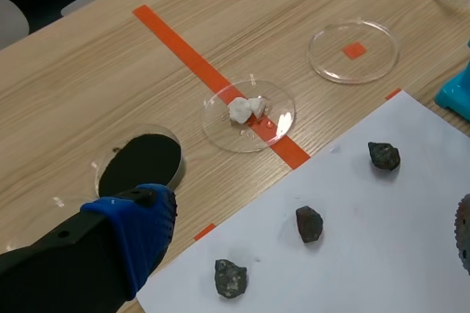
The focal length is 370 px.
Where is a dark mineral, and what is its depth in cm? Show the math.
Position in the image: (384, 154)
Endpoints: (371, 156), (399, 156)
Span in pixels = 399 - 371 = 28 px
Physical span ≈ 2.3 cm
Distance = focal length × physical span / span in pixels = 370 × 2.3 / 28 = 30.4 cm
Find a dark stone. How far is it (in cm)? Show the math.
Position in the image: (229, 276)
Endpoints: (230, 262), (230, 298)
Span in pixels = 298 - 262 = 36 px
Physical span ≈ 2.7 cm
Distance = focal length × physical span / span in pixels = 370 × 2.7 / 36 = 27.8 cm
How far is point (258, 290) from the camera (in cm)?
26.9
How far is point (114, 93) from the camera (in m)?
0.387
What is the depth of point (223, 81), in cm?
37.7
